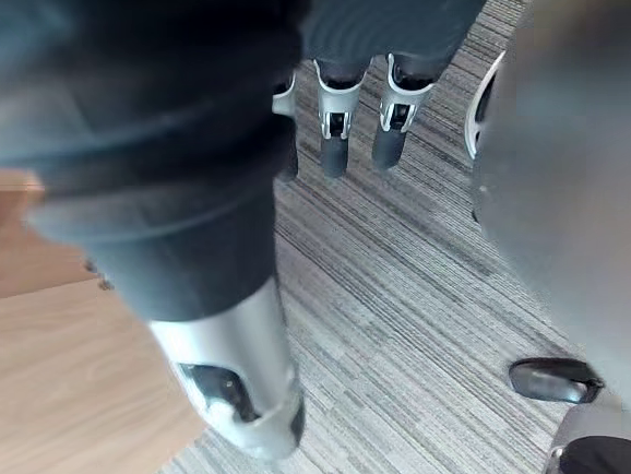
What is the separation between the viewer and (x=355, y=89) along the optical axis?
0.500 feet

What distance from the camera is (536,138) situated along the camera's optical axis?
105 millimetres

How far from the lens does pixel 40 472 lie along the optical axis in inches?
18.16

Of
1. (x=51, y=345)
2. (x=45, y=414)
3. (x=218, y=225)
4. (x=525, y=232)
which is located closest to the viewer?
(x=218, y=225)

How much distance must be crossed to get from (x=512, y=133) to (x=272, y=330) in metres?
0.102

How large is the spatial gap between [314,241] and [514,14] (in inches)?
19.14

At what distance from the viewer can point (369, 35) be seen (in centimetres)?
7.5

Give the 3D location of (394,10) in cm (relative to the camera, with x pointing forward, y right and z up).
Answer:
(7.0, 1.6, 4.6)

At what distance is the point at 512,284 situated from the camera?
55.5cm

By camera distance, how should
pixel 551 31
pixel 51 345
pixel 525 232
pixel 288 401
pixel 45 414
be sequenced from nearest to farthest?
pixel 288 401 < pixel 551 31 < pixel 525 232 < pixel 45 414 < pixel 51 345

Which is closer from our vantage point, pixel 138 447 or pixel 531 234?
pixel 531 234

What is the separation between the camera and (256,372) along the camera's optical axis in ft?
0.209

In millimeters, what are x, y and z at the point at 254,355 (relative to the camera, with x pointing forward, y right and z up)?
(62, -12, -23)

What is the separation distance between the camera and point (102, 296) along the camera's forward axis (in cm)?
72.5

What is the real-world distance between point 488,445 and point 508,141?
678mm

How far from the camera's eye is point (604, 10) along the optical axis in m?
0.083

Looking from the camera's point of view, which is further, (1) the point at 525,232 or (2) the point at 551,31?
(1) the point at 525,232

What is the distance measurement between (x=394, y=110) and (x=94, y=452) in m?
0.695

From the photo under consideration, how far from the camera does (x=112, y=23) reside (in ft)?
0.115

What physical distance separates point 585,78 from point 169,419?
30.73 inches

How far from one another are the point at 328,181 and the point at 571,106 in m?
0.586

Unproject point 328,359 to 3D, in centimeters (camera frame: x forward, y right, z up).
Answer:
(72.5, 2.6, -27.3)

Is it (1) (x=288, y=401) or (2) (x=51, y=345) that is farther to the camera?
(2) (x=51, y=345)
